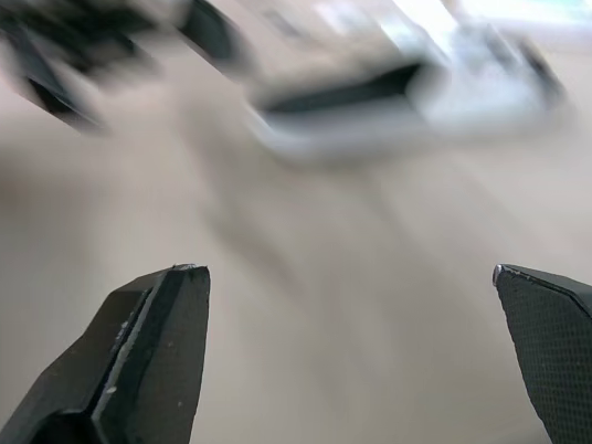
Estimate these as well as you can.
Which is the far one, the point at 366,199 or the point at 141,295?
the point at 366,199

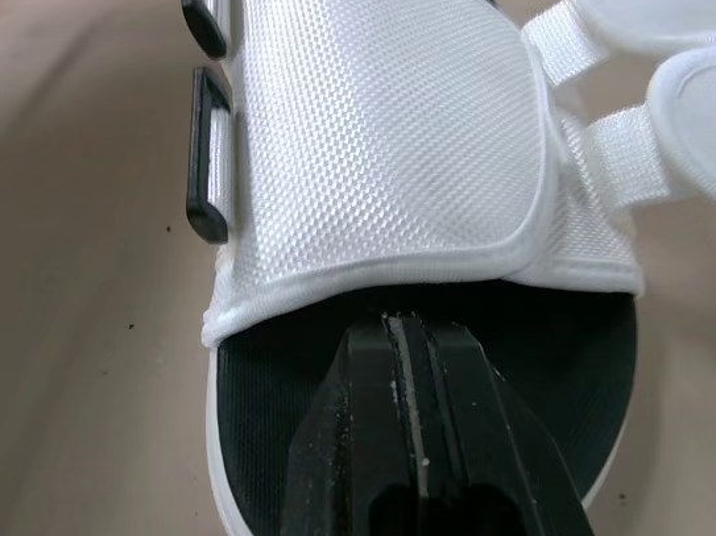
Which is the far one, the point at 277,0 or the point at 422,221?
the point at 277,0

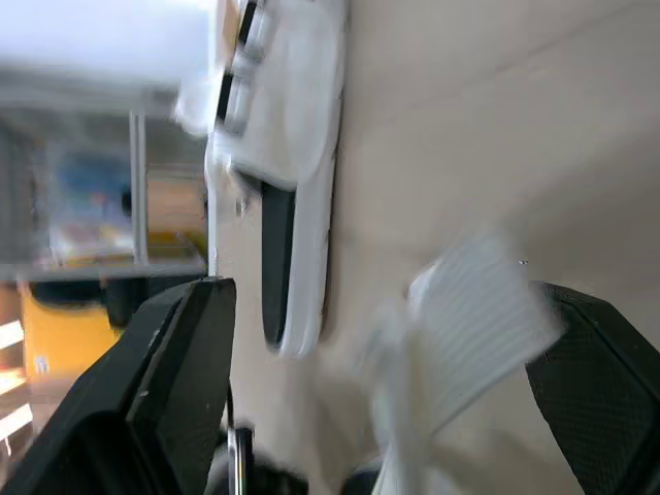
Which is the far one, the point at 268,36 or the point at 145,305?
the point at 268,36

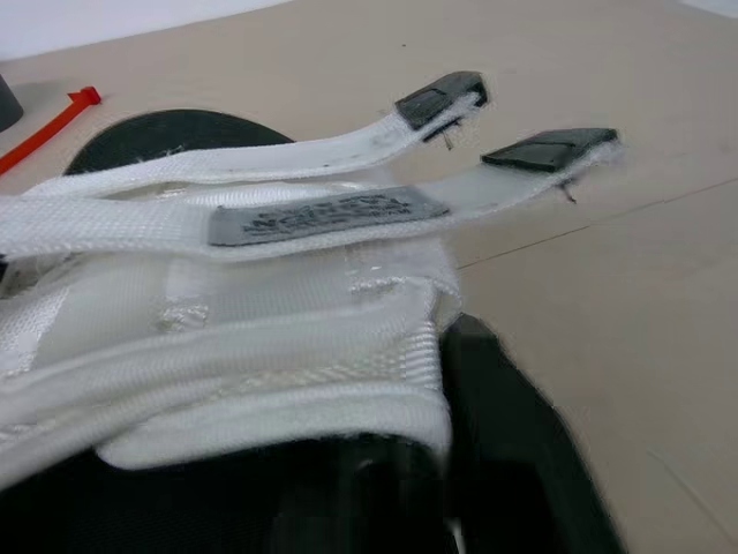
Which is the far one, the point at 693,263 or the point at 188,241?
the point at 693,263

